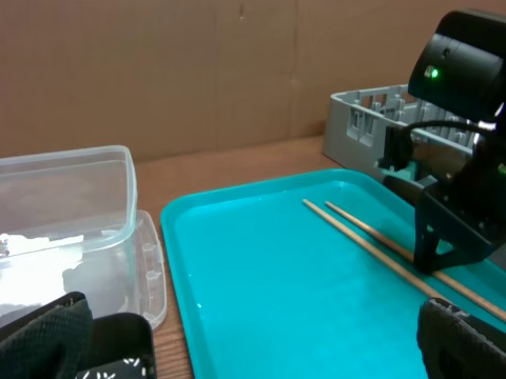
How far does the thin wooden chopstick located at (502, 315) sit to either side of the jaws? Right: 21.8 centimetres.
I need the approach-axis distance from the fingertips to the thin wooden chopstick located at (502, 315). 15.0 centimetres.
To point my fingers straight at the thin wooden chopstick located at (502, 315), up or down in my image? Down.
